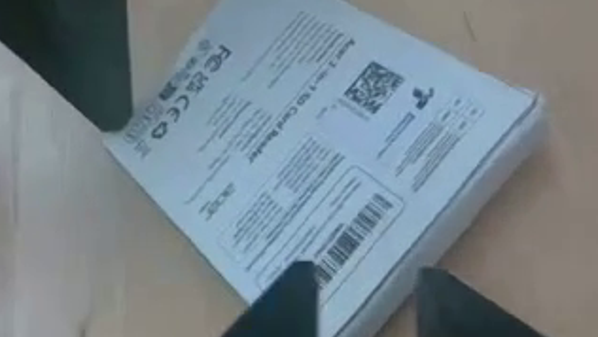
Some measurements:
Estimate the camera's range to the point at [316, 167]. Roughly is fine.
Roughly 17 cm.

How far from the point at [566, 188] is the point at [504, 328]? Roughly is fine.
Roughly 8 cm.

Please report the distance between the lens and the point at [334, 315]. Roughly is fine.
Roughly 15 cm.

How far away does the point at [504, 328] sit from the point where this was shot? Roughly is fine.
Roughly 8 cm.

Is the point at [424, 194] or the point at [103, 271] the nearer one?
The point at [424, 194].

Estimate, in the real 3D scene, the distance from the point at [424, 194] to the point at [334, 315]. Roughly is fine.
Roughly 4 cm.

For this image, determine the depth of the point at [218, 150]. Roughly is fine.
Roughly 19 cm.

